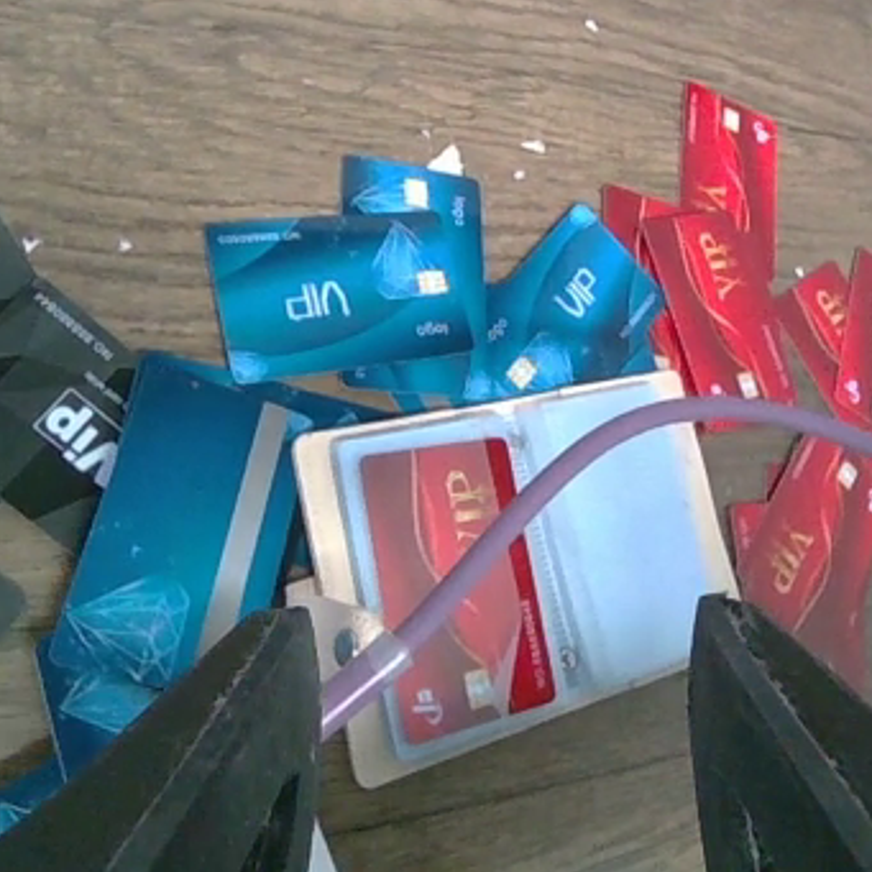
| the black card at pixel (21, 410) z distance from camera | 27.4cm. |
| the black card at pixel (21, 410) left/right of gripper | Left. |
| the pale card holder at pixel (635, 517) lateral side vs the fingertips | Right. |
| jaw tips to the pale card holder at pixel (635, 517) forward along the gripper's axis | 21.8cm. |
